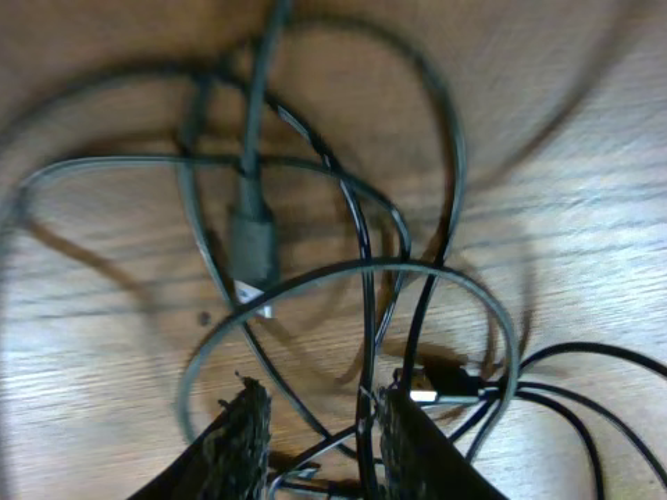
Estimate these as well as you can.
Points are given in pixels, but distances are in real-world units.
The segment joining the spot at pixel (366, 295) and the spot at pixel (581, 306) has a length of 9 centimetres.
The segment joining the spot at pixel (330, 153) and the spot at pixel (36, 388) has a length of 14 centimetres.
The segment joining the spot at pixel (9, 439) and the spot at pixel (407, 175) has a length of 19 centimetres.
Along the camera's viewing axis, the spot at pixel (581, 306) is 17 centimetres out.
